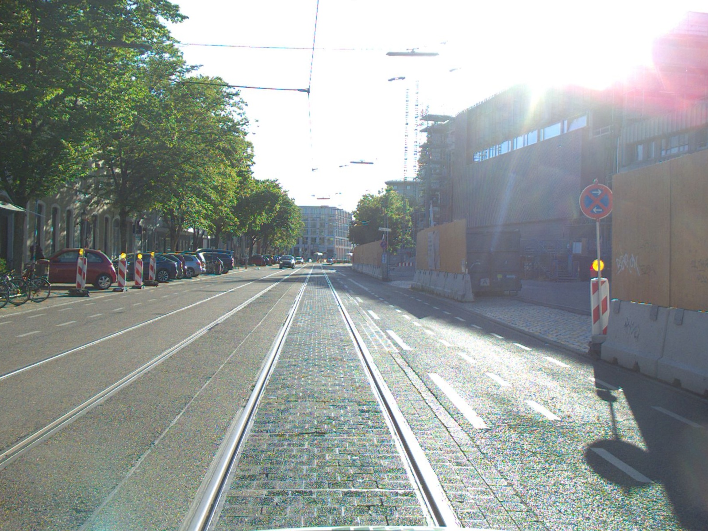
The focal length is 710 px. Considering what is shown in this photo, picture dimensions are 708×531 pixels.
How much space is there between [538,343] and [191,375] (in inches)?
306

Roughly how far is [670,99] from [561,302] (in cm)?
4039

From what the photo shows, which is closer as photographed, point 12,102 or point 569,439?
point 569,439

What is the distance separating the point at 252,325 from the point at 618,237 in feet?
24.9

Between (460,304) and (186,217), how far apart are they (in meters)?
26.9

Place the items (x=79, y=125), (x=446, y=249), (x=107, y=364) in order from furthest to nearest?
(x=446, y=249) > (x=79, y=125) > (x=107, y=364)

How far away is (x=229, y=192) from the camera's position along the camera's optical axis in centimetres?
5601

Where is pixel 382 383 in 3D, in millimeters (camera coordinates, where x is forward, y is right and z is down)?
(8950, 360, 1411)

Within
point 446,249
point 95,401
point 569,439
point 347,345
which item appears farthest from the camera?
point 446,249

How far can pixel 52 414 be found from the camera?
21.6ft

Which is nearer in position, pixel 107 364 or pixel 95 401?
pixel 95 401

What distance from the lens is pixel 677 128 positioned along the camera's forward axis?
163ft

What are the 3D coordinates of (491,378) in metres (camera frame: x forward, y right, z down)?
(9.58, 1.84, 1.44)

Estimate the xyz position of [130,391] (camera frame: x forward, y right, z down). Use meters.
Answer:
(7.75, -2.43, 1.30)

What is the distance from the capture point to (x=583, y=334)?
1577cm

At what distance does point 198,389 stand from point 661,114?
51.1 metres

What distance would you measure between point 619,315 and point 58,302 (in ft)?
53.9

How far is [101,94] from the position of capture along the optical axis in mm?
22204

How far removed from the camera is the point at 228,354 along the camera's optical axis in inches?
430

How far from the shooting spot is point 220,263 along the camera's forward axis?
56.3 metres

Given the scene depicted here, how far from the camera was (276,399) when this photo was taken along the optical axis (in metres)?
7.76

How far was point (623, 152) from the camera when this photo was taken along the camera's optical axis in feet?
184

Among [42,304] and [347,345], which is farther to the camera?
[42,304]
